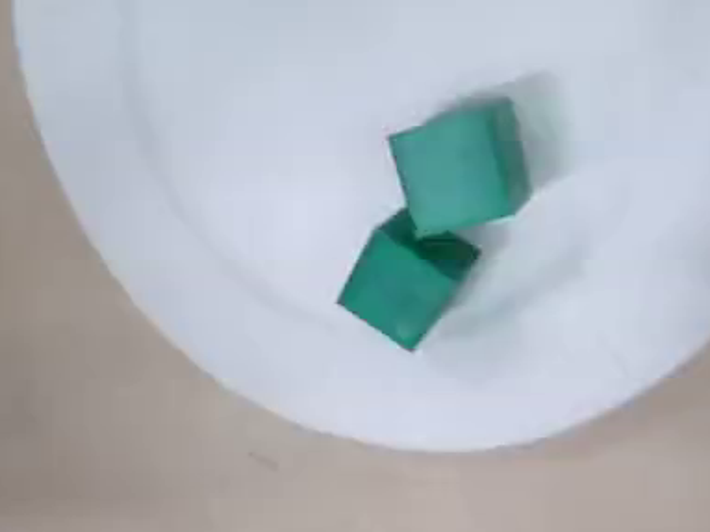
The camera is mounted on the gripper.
[request] Horizontal position check: is the green block at (460, 162) right or left of the white plate at (228, 32) in the image?
[reply] Right.
[request] Relative to the white plate at (228, 32), is the green block at (460, 162) up or down in the image?
[reply] Down.
[request] Is the green block at (460, 162) narrower than a width of 0.011 m? Write 1 for yes and 0 for no.
[reply] 0
